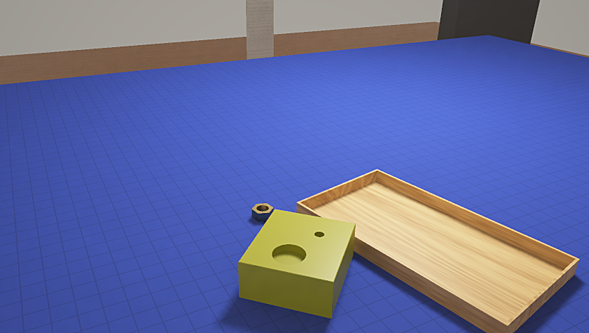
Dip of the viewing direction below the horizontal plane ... 25 deg
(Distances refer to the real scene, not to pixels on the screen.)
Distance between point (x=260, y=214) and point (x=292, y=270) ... 13.1 cm
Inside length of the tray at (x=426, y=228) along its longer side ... 22.3 cm
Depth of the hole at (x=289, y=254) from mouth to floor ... 0.7 cm
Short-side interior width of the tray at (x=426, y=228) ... 12.1 cm
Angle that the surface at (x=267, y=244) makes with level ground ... 0 deg
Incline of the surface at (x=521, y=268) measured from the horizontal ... 0 deg
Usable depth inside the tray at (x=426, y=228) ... 1.4 cm
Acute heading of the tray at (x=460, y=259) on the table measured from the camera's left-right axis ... 49 deg
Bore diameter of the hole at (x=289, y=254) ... 2.7 cm
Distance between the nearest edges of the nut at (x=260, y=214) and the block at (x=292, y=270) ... 3.4 cm
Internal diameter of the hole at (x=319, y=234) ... 0.9 cm
